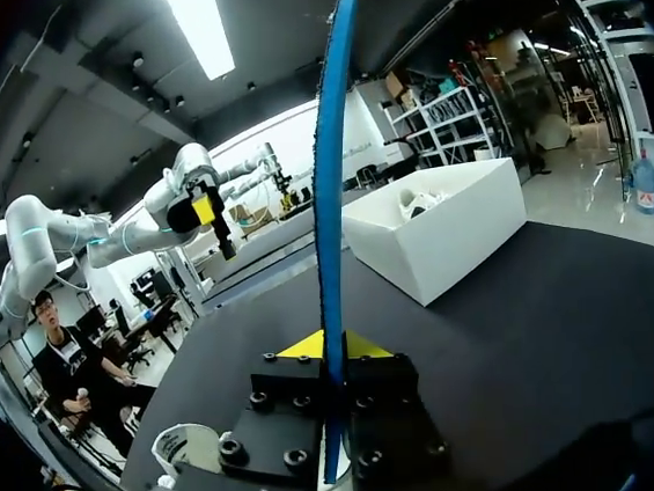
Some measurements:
farther from camera (the point at (242, 366) vs the point at (490, 349)): the point at (242, 366)
z offset the point at (254, 97) from the point at (273, 55): 0.95 m
the point at (271, 72) camera range: 3.66 m
the point at (142, 134) range from camera: 3.18 m
the point at (501, 297) camera range: 0.27 m
direct distance the point at (490, 349)–the point at (501, 297): 0.09 m
the point at (254, 97) / the point at (273, 55) distance: 1.13 m
